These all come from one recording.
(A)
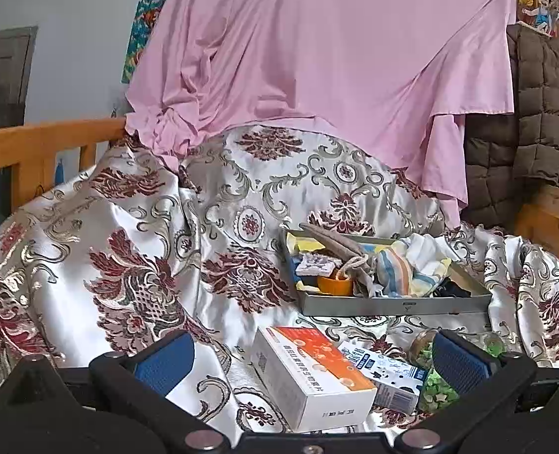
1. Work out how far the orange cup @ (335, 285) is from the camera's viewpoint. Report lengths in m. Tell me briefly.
Around 0.548 m.
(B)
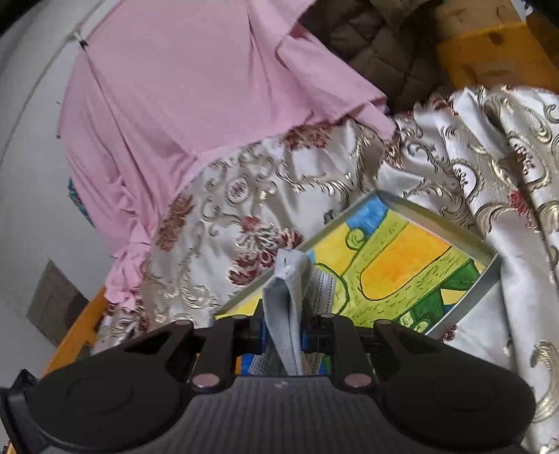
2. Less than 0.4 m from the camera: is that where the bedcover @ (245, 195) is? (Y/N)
N
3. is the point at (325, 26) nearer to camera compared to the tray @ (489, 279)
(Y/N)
N
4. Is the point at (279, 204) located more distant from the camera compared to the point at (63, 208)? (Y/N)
N
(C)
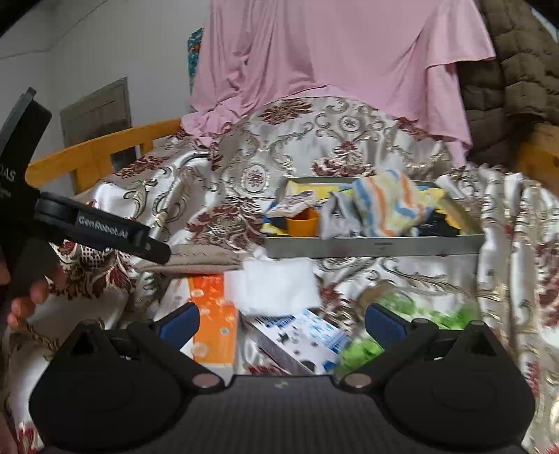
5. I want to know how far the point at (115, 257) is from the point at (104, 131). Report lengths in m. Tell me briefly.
Somewhere around 1.723 m.
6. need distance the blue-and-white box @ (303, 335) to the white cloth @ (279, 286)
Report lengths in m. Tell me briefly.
Approximately 0.059 m.
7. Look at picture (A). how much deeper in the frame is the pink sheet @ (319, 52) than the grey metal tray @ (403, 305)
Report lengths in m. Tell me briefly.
0.625 m farther.
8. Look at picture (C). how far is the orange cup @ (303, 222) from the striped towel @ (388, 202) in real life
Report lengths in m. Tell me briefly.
It comes to 0.134 m.
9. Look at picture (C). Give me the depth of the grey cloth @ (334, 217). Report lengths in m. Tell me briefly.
Roughly 0.358 m.
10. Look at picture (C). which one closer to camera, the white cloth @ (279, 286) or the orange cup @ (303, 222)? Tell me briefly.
The white cloth, I think.
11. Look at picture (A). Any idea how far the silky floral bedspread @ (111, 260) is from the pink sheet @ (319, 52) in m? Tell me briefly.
Estimated: 1.085 m.
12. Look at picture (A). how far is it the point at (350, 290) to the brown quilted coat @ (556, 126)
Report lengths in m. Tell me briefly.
Around 0.744 m, point to point.
